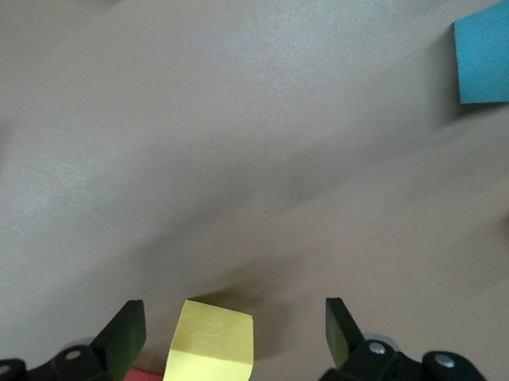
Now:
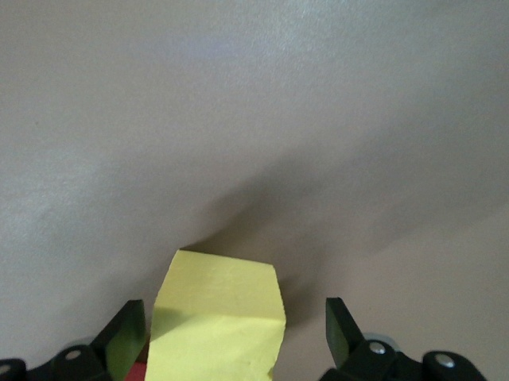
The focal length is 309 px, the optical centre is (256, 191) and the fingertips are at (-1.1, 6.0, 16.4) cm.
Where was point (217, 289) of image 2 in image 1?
[211, 336]
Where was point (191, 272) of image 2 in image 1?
[195, 320]
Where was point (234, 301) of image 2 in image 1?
[221, 347]
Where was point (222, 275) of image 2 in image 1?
[215, 324]
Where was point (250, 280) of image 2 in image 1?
[234, 329]
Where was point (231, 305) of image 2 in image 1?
[219, 350]
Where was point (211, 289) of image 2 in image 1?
[207, 336]
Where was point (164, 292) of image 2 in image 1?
[176, 338]
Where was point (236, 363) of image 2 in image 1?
out of view
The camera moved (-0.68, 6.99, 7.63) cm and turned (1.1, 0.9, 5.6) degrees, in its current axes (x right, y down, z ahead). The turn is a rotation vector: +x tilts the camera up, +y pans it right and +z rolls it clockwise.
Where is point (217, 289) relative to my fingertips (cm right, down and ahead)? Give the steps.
In image 1: (211, 336)
Lens distortion: small
Without the rotation = (211, 336) rotated by (-1.1, -0.9, -5.6) degrees = (220, 348)
Parallax in y = 348 - 289 = 59 px
Pixels from centre = 348 - 191 = 157 px
Depth = (focal length * move down - pixels from centre * move ahead) / parallax = (309 * 6.99 - 157 * 7.63) / 59 = (2159.91 - 1197.91) / 59 = 962 / 59 = 16.3 cm
Right of the camera = (x - centre x) * depth / focal length = (217 - 256) * 16.3 / 309 = -2.1 cm
Down from the camera = (y - centre y) * depth / focal length = (289 - 191) * 16.3 / 309 = 5.2 cm
From the fingertips = (right, down, depth) - fingertips = (-2.1, 5.2, 16.3) - (-1.1, 6.0, 16.4) = (-1.0, -0.8, -0.1) cm
Between the fingers? yes
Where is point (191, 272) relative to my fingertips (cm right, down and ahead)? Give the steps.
In image 1: (195, 320)
Lens distortion: small
Without the rotation = (195, 320) rotated by (-1.1, -0.9, -5.6) degrees = (203, 333)
Parallax in y = 333 - 272 = 61 px
Pixels from centre = 333 - 191 = 142 px
Depth = (focal length * move down - pixels from centre * move ahead) / parallax = (309 * 6.99 - 142 * 7.63) / 61 = (2159.91 - 1083.46) / 61 = 1076.45 / 61 = 17.6 cm
Right of the camera = (x - centre x) * depth / focal length = (191 - 256) * 17.6 / 309 = -3.7 cm
Down from the camera = (y - centre y) * depth / focal length = (272 - 191) * 17.6 / 309 = 4.6 cm
From the fingertips = (right, down, depth) - fingertips = (-3.7, 4.6, 17.6) - (-1.1, 6.0, 16.4) = (-2.6, -1.4, 1.2) cm
Between the fingers? maybe
